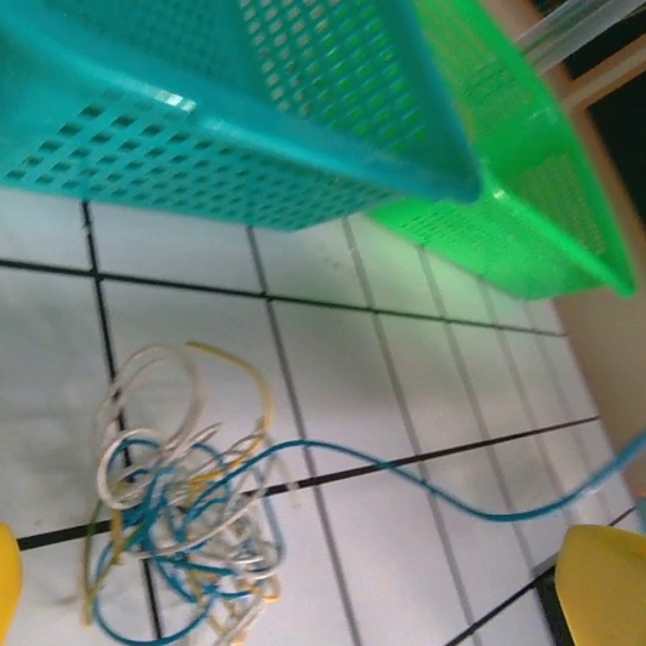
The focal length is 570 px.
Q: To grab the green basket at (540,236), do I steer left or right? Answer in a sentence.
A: With the gripper as reference, the green basket at (540,236) sits to the right.
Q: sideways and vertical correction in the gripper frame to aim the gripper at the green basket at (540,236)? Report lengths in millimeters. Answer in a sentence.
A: The sideways and vertical offset from the gripper's axis to the green basket at (540,236) is 184 millimeters to the right and 36 millimeters down.
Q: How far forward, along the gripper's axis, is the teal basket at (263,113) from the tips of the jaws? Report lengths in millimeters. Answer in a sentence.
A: Along where the gripper points, the separation between its tips and the teal basket at (263,113) is 113 millimeters.
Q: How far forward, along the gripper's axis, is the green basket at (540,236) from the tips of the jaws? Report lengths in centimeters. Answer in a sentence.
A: Projected onto the approach axis, the distance from the fingertips to the green basket at (540,236) comes to 32.8 centimeters.
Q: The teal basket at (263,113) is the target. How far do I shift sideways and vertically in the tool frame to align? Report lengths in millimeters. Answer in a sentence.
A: To center the teal basket at (263,113) on the tool axis, the gripper moves 7 millimeters to the left and 60 millimeters up.
